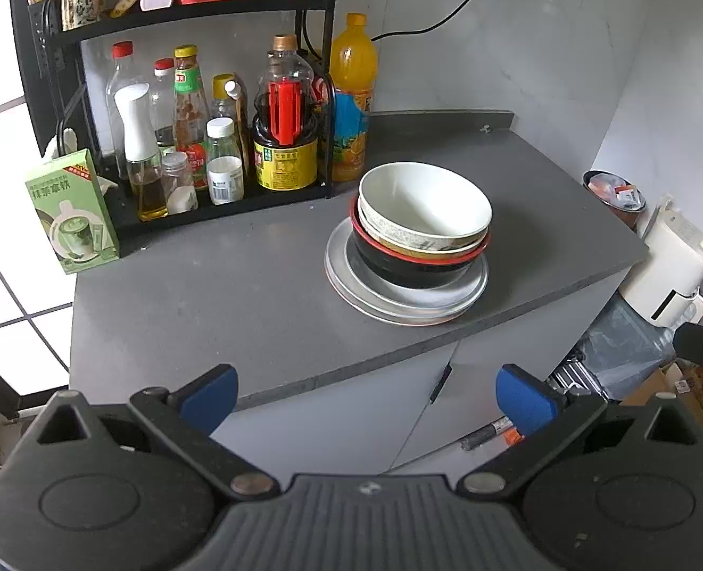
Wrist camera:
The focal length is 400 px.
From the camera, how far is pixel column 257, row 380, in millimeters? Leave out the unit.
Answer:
423
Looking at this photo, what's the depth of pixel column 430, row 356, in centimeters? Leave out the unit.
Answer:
54.6
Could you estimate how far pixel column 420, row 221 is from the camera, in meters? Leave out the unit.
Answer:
0.530
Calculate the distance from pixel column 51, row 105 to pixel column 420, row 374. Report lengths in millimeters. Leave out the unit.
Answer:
720
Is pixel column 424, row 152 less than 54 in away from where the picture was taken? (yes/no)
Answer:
yes
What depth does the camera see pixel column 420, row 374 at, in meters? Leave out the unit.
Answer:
0.577
